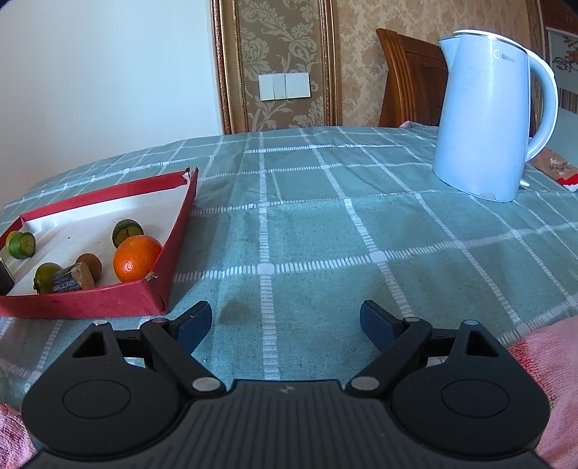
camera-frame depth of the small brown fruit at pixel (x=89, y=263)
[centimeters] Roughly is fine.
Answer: 19 centimeters
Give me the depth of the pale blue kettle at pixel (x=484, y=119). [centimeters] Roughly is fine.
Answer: 25 centimeters
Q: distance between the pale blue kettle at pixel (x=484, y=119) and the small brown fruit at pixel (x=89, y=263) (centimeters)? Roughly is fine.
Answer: 46 centimeters
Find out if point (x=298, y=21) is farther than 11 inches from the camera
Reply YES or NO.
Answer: YES
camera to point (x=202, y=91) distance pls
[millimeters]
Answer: 759 millimeters
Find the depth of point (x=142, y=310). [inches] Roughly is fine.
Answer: 6 inches
